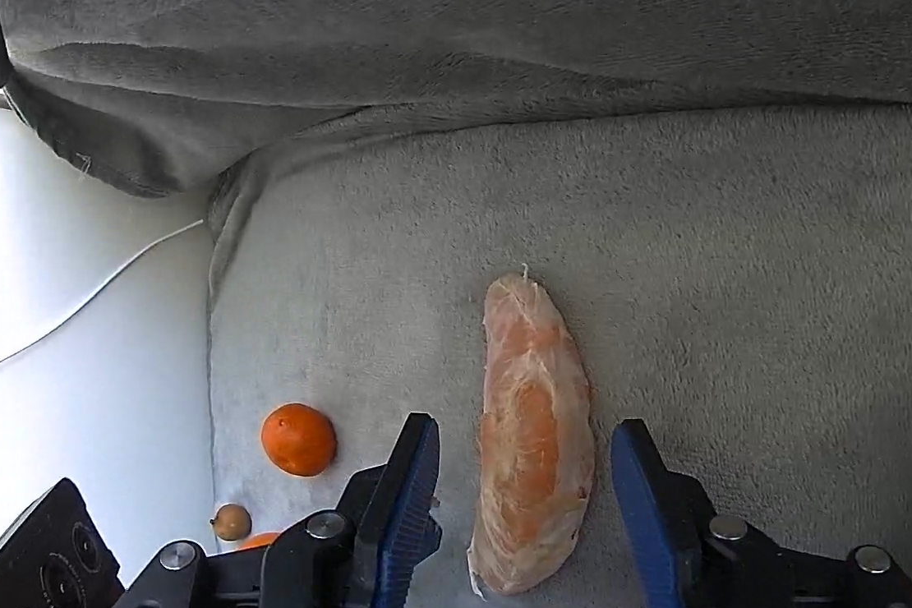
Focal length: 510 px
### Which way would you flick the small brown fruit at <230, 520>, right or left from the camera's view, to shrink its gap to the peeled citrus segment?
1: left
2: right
2

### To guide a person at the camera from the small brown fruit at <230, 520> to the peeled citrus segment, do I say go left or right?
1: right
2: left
1

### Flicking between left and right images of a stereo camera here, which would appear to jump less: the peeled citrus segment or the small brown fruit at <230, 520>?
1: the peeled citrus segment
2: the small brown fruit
2

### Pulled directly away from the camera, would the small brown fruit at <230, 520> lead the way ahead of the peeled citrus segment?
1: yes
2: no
1

